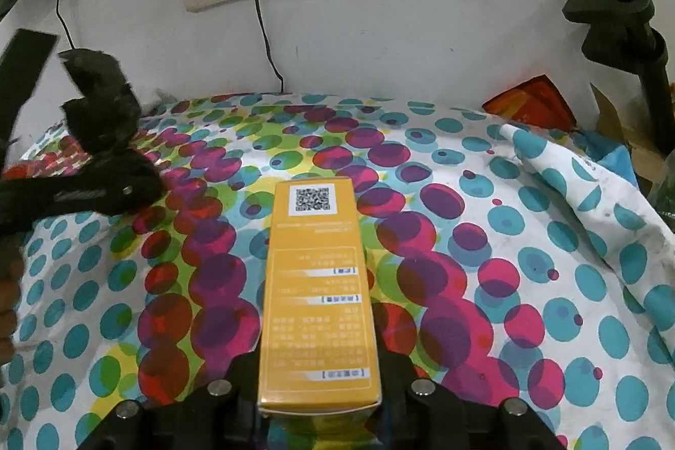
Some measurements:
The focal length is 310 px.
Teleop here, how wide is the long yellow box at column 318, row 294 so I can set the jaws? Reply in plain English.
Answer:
I'd put it at 2.9 cm.
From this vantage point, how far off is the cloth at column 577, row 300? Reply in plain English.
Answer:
It's roughly 11.8 cm from the lens.
